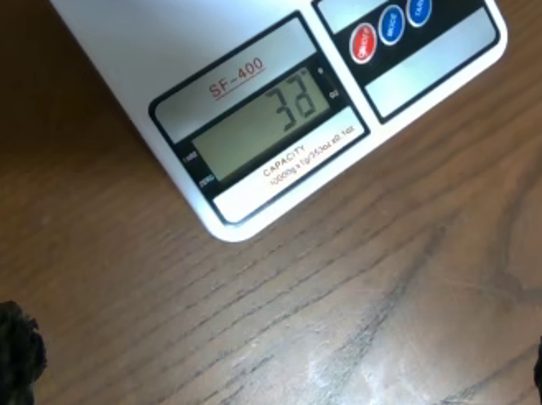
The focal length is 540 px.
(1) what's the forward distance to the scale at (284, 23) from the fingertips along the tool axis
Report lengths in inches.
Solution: 5.0 inches.
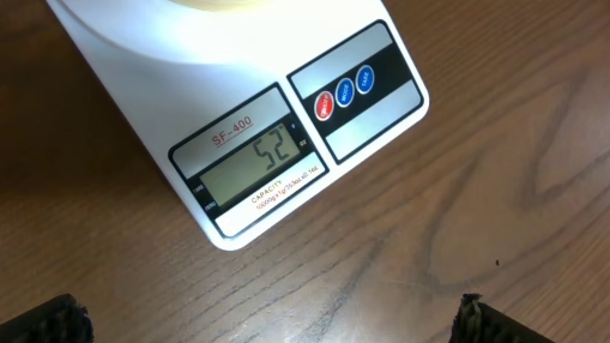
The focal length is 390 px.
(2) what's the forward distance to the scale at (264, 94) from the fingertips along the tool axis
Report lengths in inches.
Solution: 5.0 inches.
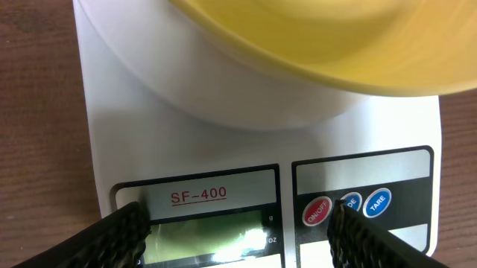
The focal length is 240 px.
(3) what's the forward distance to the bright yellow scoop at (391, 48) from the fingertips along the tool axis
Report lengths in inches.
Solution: 0.4 inches.
